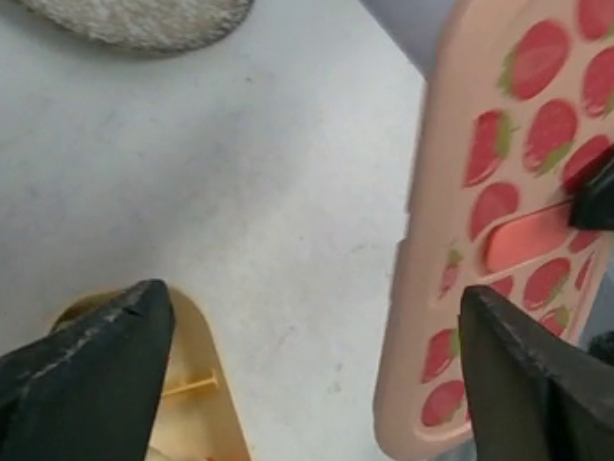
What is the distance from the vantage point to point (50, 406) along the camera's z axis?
0.299ft

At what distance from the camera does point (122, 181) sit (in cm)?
46.2

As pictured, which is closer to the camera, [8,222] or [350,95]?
[8,222]

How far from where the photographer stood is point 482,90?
0.547 feet

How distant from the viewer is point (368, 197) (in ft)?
1.98

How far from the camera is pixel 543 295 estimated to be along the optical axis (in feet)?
0.78

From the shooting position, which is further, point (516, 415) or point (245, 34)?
point (245, 34)

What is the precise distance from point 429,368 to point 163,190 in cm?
30.1

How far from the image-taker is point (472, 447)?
22.82 inches

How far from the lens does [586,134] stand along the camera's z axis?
20.2 cm

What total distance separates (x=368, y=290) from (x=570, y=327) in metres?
0.31

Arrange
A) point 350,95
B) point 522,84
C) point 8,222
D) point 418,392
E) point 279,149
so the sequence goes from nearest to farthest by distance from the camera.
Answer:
point 522,84, point 418,392, point 8,222, point 279,149, point 350,95

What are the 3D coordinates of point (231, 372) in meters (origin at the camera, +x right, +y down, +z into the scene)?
(-0.050, 0.093, 0.465)

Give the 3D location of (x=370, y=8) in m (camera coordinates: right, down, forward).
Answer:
(0.068, -0.238, 0.745)

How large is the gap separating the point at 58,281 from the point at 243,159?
0.17 metres

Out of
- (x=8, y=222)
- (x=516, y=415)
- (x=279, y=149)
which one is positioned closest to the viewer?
(x=516, y=415)

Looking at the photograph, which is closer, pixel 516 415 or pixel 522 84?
pixel 516 415

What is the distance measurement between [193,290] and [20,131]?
5.73 inches

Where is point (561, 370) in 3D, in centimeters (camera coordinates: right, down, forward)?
(3.4, 1.9, 9.3)

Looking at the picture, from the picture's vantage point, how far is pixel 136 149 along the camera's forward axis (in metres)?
0.48

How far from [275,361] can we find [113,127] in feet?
0.63

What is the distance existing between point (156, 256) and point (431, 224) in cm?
30.6

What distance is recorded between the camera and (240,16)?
0.55 metres
